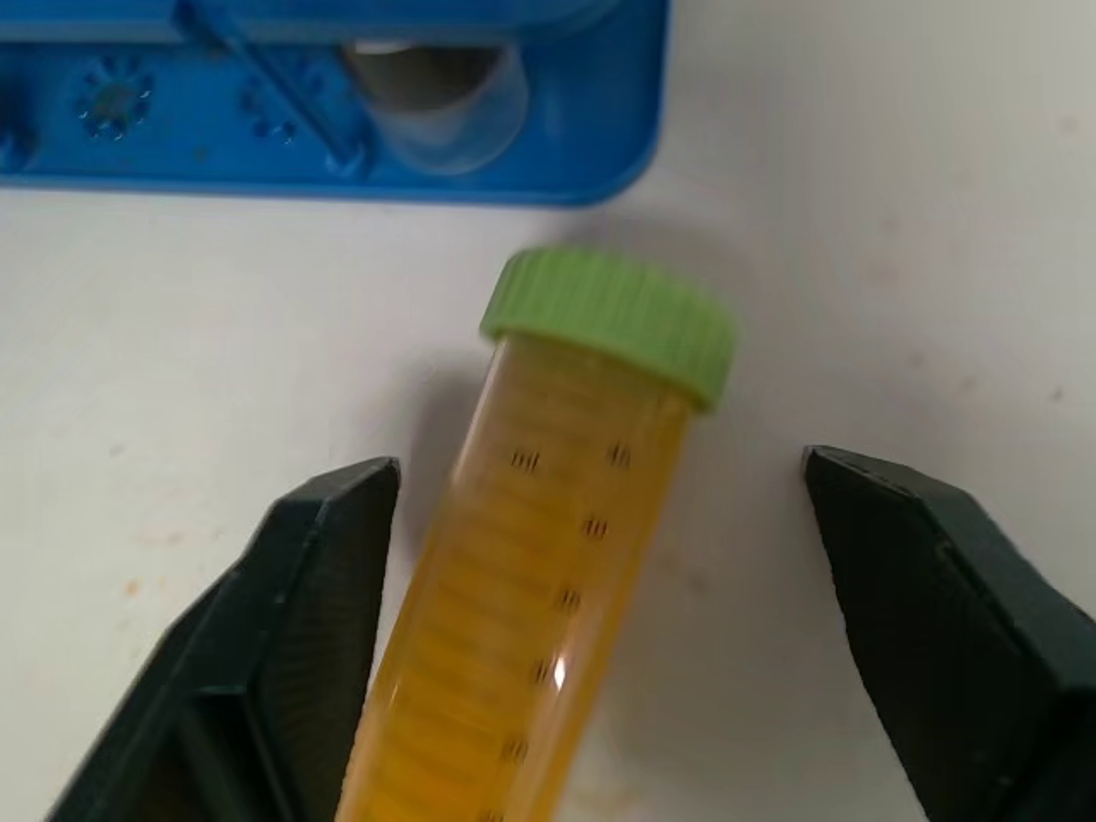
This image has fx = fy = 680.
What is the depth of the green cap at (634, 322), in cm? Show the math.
Physical span ≈ 3.4 cm
Edges: (500, 277), (732, 355)
Span in pixels = √((732 - 500)² + (355 - 277)²) = 245 px
Distance = focal length · physical span / span in pixels = 680 · 3.4 / 245 = 9.4 cm
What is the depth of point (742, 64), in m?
0.116
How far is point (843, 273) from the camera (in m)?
0.107
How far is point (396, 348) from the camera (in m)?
0.121
